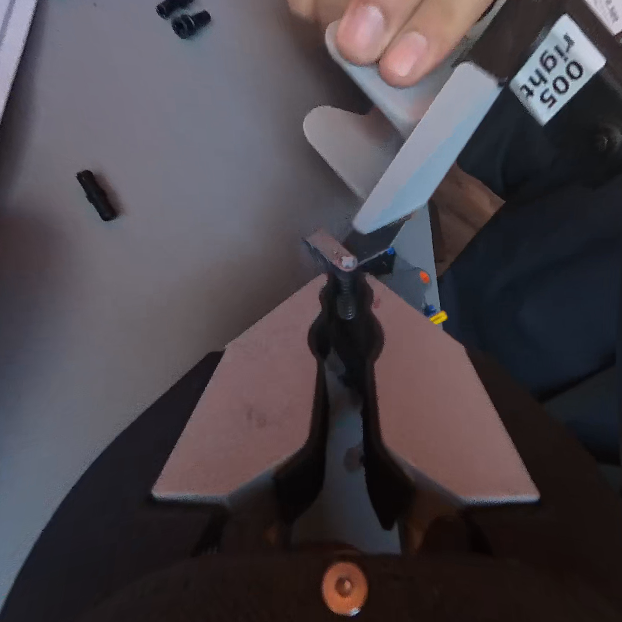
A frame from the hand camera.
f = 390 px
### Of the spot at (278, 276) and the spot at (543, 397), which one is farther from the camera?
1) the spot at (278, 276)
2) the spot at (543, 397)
2

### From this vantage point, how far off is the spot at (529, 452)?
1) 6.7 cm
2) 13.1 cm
1

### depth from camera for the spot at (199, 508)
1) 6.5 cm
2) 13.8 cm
1

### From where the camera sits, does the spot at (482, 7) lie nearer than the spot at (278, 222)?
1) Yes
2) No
1

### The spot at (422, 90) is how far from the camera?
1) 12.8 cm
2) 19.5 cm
1

